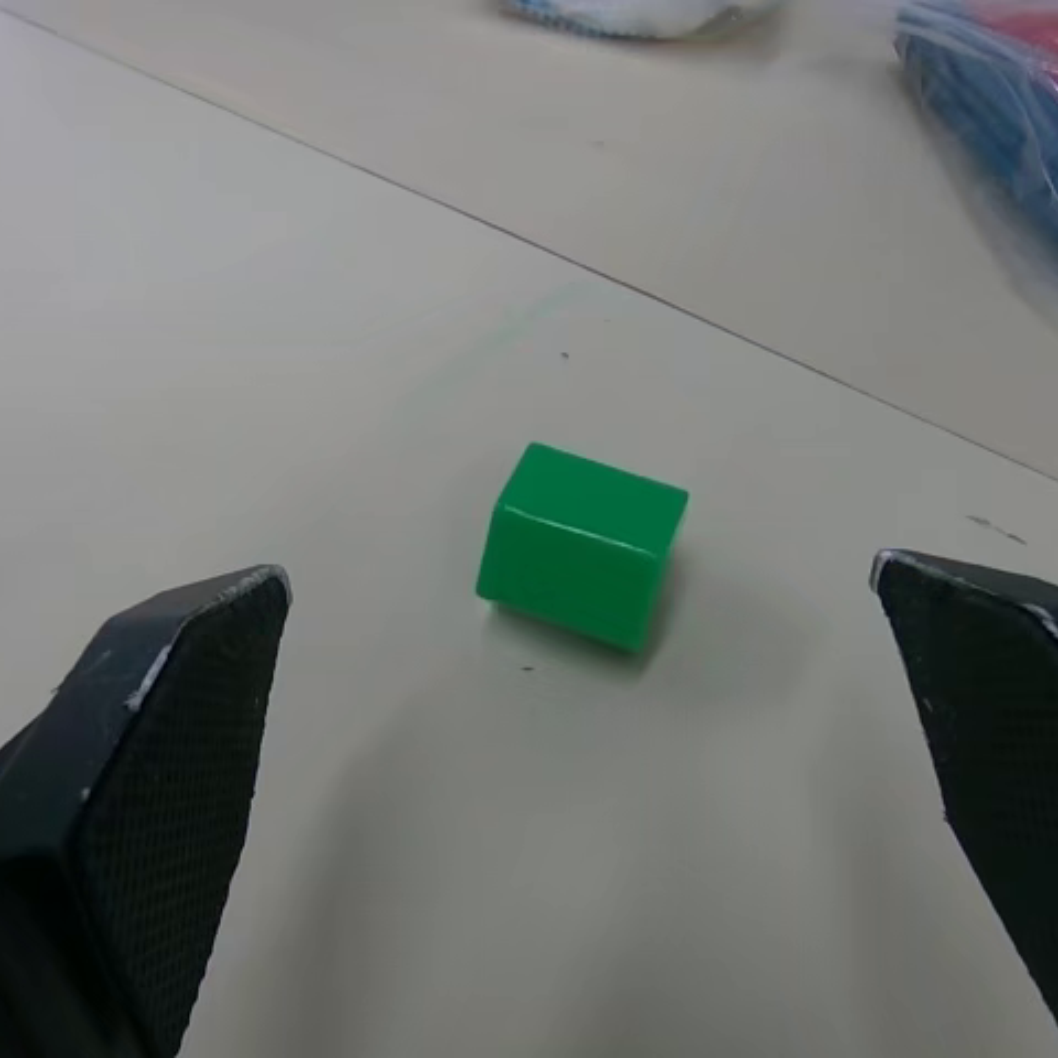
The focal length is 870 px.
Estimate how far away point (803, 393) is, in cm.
20.1
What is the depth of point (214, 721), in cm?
7.8
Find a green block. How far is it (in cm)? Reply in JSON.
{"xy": [578, 545], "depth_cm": 13.6}
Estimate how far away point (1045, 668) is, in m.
0.070
